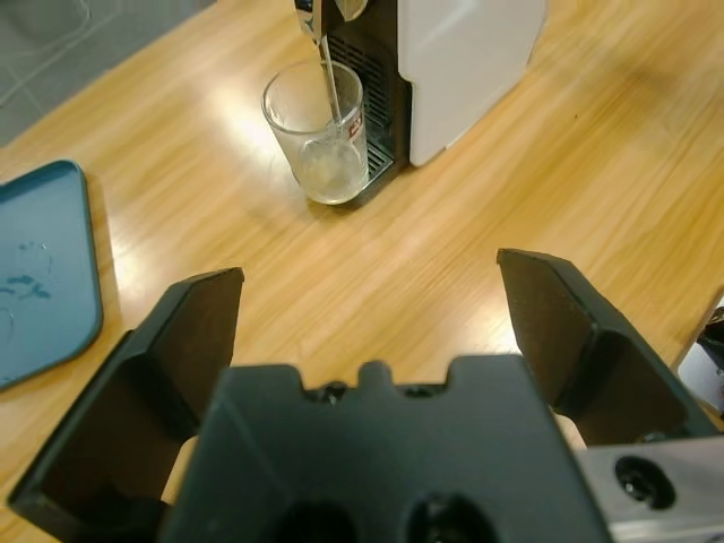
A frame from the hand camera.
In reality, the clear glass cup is 2.6 inches wide.
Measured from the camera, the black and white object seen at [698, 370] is 9.7 inches away.
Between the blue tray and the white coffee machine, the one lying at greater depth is the blue tray.
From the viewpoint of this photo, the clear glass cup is 9.9 inches away.
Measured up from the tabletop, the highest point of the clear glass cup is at 4.1 inches.
